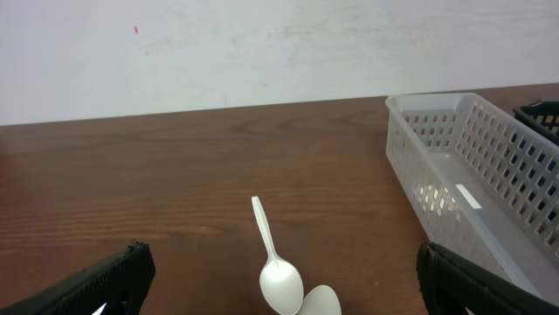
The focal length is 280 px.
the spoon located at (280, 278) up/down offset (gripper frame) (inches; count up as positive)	-5.5
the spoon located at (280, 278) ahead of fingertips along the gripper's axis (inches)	4.4
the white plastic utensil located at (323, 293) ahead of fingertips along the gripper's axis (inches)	4.0
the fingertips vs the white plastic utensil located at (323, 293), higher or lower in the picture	higher
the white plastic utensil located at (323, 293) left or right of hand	right
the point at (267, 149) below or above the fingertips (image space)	above
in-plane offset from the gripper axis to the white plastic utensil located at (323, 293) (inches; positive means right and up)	1.5, -5.8
